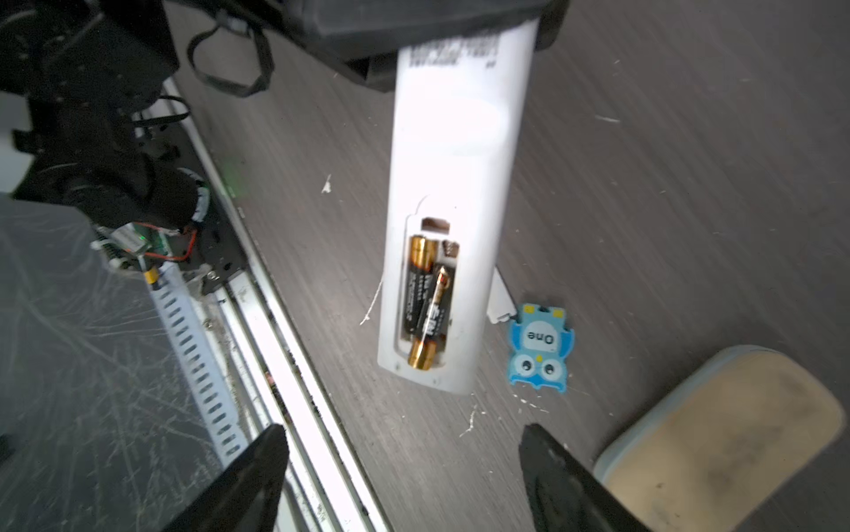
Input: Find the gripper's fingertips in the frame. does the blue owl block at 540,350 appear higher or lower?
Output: Higher.
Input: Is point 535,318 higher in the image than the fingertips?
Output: Yes.
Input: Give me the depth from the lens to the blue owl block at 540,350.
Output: 264mm.
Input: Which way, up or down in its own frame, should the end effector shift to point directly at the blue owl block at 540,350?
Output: Down.
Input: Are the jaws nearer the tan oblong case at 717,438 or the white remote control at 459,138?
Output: The white remote control.
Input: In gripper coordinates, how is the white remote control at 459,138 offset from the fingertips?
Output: 21mm to the right, then 78mm up, then 55mm forward.
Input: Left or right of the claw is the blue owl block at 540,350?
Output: Right.
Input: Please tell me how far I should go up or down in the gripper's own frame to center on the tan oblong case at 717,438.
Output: 115mm down.
